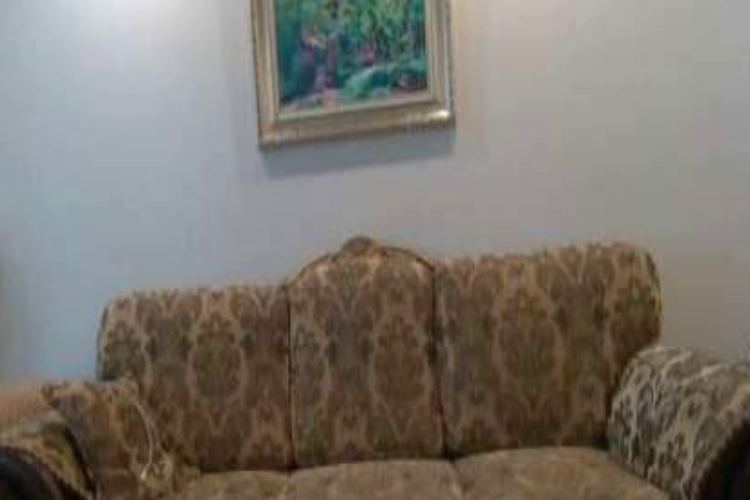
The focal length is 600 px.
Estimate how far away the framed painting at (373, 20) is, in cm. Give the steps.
Real size ≈ 77.0 cm
Edge pixels: (255, 28), (449, 15)
Size in pixels = √((449 - 255)² + (28 - 15)²) = 194 px
Depth = focal length × real size / size in pixels = 600 × 77.0 / 194 = 238.1 cm
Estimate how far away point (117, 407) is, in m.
1.88
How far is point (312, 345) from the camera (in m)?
2.15
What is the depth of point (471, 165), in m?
2.32
